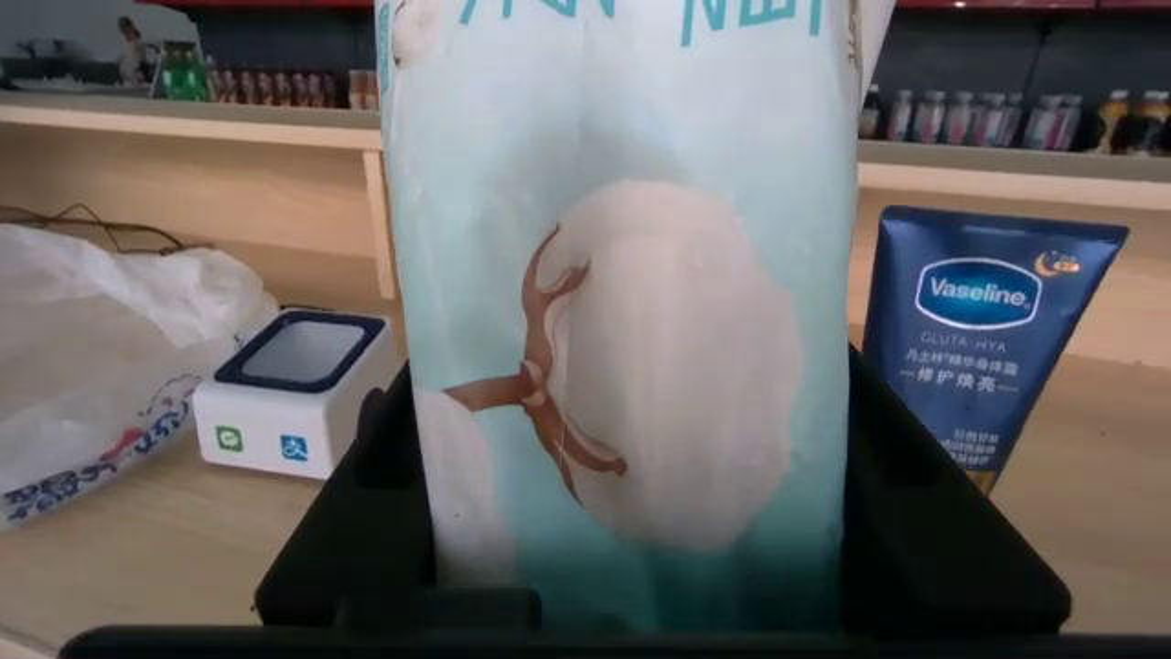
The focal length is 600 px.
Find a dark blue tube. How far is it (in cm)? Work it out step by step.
Location: (981, 348)
Endpoints: (875, 263), (1056, 360)
Size in the image = √((1056 − 875)² + (360 − 263)²) = 205 px
Physical size ≈ 9.0 cm
Depth = focal length × physical size ÷ size in the image = 600 × 9.0 ÷ 205 = 26.3 cm
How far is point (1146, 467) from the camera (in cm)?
42.4
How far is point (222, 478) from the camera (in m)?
0.383
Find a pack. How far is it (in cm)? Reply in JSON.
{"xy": [623, 330], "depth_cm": 7.7}
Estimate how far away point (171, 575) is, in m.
0.319
